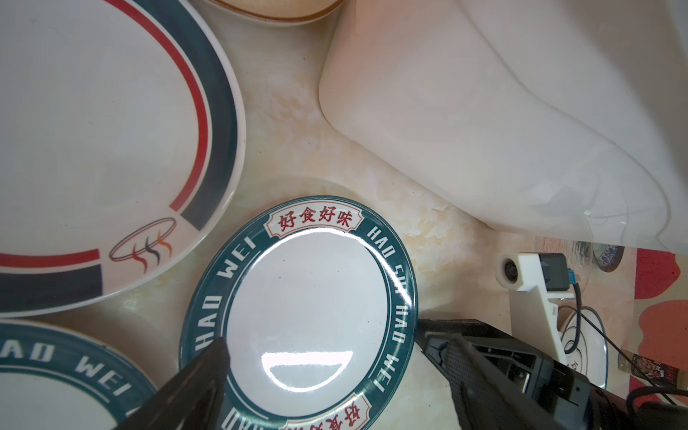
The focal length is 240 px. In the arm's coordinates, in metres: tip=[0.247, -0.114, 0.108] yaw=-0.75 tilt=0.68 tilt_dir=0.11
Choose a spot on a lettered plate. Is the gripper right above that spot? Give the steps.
Lettered plate: at (297, 313)
Going straight down, the gripper lands at: (281, 287)
Error right in the image: about 0.013 m
Error up in the image: about -0.020 m
Image right, in the arm's axes = (cos(yaw), sin(yaw)) = (cos(-0.75), sin(-0.75)) = (0.732, -0.682)
Image up, in the arm's axes = (-sin(yaw), cos(yaw)) = (0.682, 0.732)
Move = error right * image right + error up * image up = 0.013 * (0.732, -0.682) + (-0.020) * (0.682, 0.732) = (-0.004, -0.024) m
Goal = tip + move = (0.247, -0.114) + (-0.004, -0.024) = (0.243, -0.138) m
Distance to move = sqrt((-0.004)^2 + (-0.024)^2) = 0.024 m
Lined up (within 0.02 m)? 0.024 >= 0.02, so no
